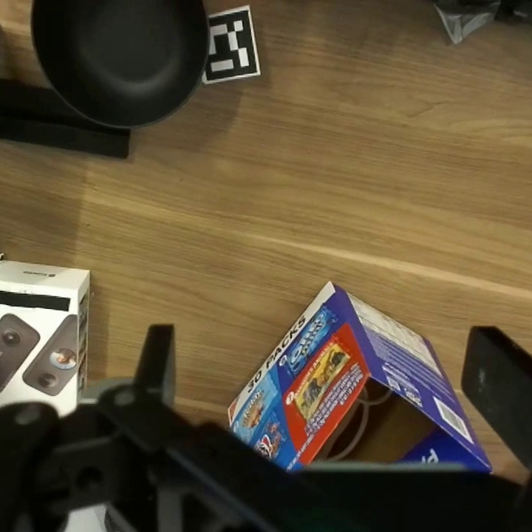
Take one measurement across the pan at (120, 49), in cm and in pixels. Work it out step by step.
Real span ≈ 16.5 cm
Edge pixels: (40, 64), (205, 64)
Apparent span = 205 - 40 = 165 px
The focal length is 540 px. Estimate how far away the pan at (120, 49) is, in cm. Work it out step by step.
Depth = focal length * real span / apparent span = 540 * 16.5 / 165 = 54.0 cm
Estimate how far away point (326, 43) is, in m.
0.57
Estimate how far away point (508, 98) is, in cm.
58.9
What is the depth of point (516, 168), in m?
0.62
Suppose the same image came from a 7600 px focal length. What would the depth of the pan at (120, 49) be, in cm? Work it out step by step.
Depth = focal length * real span / apparent span = 7600 * 16.5 / 165 = 760.0 cm
